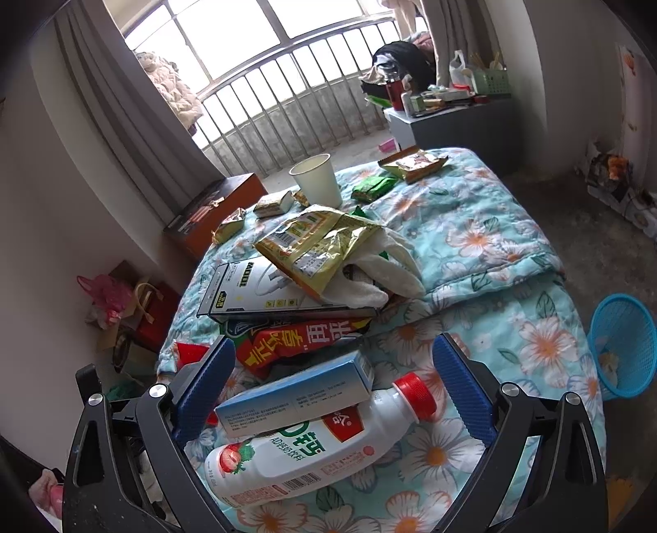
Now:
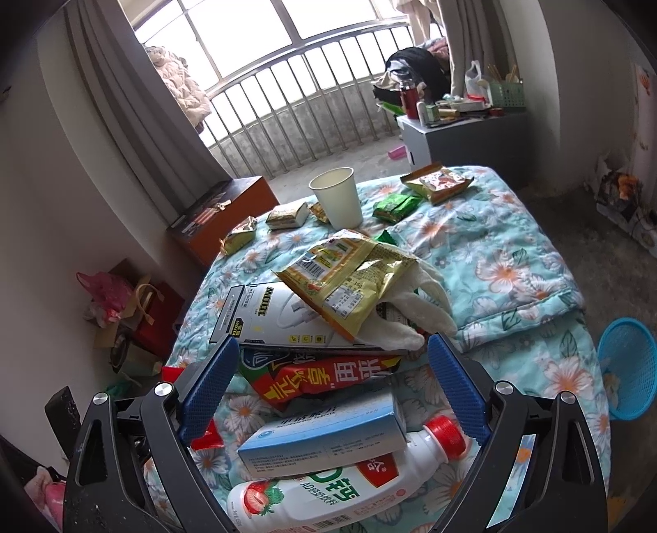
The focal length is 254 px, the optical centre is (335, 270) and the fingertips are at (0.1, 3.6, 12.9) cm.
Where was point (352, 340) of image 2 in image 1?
[320, 300]
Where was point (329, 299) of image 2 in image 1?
[297, 262]
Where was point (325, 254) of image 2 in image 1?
[296, 226]
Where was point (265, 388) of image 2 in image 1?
[246, 354]
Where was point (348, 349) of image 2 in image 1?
[317, 309]
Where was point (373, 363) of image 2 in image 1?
[344, 325]
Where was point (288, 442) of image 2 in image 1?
[258, 395]
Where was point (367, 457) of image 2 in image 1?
[332, 409]
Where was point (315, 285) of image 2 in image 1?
[285, 252]
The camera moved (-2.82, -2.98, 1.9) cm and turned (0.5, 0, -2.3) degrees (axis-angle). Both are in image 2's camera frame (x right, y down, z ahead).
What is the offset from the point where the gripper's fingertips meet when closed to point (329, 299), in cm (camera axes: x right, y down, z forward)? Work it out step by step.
In image 1: (297, 262)
Lens distortion: small
With the camera's turn undone = (297, 262) rotated by (-0.5, 0, 2.3) degrees = (297, 263)
Disparity in y = 263 - 299 = -36 px
Pixels from centre = 263 - 270 = -7 px
Depth = (focal length * move down - pixels from centre * move ahead) / disparity = (254 * (-2.98) - (-7) * 1.9) / (-36) = (-756.92 - (-13.3)) / (-36) = -743.62 / (-36) = 20.7 cm
Right of the camera = (x - centre x) * depth / focal length = (329 - 335) * 20.7 / 254 = -0.5 cm
Down from the camera = (y - centre y) * depth / focal length = (299 - 270) * 20.7 / 254 = 2.4 cm
Offset = (right, down, depth) - fingertips = (-0.5, 2.4, 20.7) - (0.1, 3.6, 12.9) = (-0.6, -1.2, 7.8) cm
Between the fingers? no
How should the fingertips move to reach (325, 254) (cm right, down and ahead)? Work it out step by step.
In image 1: (296, 226)
Lens distortion: small
With the camera's turn undone = (296, 226) rotated by (-0.5, 0, 2.3) degrees = (298, 227)
Disparity in x = 298 - 325 = -27 px
Pixels from centre = 298 - 335 = -37 px
Depth = (focal length * move right - pixels from centre * move ahead) / disparity = (254 * (-2.82) - (-37) * 1.9) / (-27) = (-716.28 - (-70.3)) / (-27) = -645.98 / (-27) = 23.9 cm
Right of the camera = (x - centre x) * depth / focal length = (325 - 335) * 23.9 / 254 = -0.9 cm
Down from the camera = (y - centre y) * depth / focal length = (254 - 270) * 23.9 / 254 = -1.5 cm
Offset = (right, down, depth) - fingertips = (-0.9, -1.5, 23.9) - (0.1, 3.6, 12.9) = (-1.0, -5.1, 11.0) cm
Between the fingers? no
